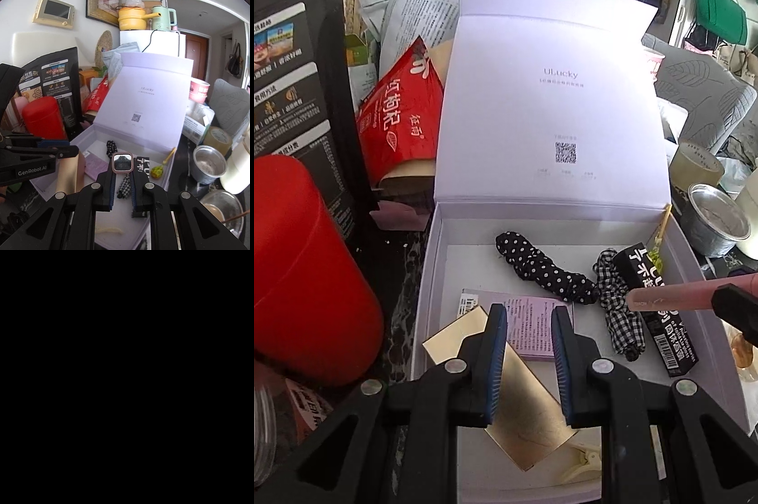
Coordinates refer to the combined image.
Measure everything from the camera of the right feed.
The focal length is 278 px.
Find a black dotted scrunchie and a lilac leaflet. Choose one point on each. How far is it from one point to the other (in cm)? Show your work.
Black dotted scrunchie: pixel (545, 270), depth ≈ 22.9 cm
Lilac leaflet: pixel (527, 319), depth ≈ 20.6 cm
Offset across the image ≈ 3.9 cm
Depth offset = 22.9 - 20.6 = 2.3 cm
Straight-line distance = √(offset across the image² + depth offset²) = √(3.9² + 2.3²) = 4.5 cm
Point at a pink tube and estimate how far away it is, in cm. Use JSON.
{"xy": [686, 295], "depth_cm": 13.4}
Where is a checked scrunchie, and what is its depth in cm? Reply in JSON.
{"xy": [618, 310], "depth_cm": 21.3}
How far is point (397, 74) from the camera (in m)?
0.231
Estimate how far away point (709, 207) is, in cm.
31.9
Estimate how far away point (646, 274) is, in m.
0.209
